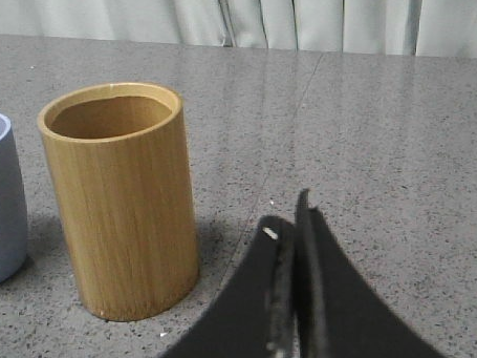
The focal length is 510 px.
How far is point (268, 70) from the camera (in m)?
0.729
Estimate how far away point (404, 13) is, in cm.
76.2
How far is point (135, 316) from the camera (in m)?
0.327
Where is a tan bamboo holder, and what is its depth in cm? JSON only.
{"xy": [116, 259], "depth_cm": 30.7}
